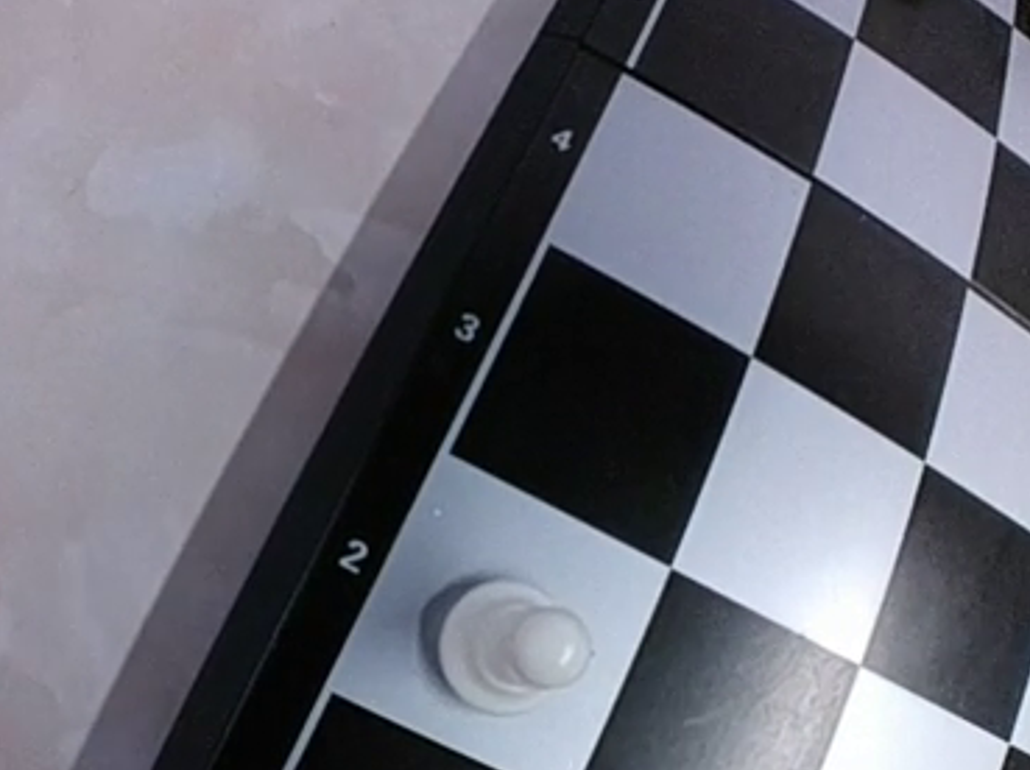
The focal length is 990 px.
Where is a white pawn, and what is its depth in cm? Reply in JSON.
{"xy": [512, 651], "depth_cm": 10.8}
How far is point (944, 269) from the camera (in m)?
0.138
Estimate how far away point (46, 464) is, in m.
0.126
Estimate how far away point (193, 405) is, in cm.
13.1
